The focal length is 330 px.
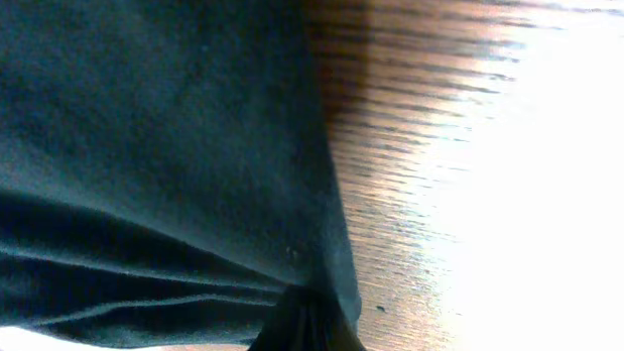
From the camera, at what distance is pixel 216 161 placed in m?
0.069

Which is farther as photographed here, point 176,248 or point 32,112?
point 176,248

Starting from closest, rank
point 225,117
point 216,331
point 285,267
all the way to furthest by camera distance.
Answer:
1. point 225,117
2. point 285,267
3. point 216,331

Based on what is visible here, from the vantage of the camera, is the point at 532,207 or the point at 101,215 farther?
the point at 101,215

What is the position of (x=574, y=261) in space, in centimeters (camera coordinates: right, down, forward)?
(5.7, 1.9, 7.2)

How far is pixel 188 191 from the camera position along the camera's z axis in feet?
0.246

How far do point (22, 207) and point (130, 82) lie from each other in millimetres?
64

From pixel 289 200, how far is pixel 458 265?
0.044 meters

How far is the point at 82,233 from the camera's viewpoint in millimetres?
94

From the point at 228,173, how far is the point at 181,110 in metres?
0.016

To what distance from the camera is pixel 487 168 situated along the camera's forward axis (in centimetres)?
6.2

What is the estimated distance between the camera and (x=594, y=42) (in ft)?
0.152

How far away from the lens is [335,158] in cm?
6.7

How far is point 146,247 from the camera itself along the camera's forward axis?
93mm

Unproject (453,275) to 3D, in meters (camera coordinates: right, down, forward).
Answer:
(0.035, 0.025, 0.082)

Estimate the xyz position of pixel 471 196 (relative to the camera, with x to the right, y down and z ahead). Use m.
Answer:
(0.032, 0.004, 0.066)

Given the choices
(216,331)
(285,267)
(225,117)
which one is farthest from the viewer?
(216,331)

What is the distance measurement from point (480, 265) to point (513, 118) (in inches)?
1.53

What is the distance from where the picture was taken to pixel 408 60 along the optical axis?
0.053 metres

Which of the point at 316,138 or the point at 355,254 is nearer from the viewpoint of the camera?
the point at 316,138

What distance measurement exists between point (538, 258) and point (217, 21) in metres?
0.082

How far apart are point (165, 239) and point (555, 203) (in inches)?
3.71

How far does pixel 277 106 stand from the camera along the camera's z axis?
0.199 ft
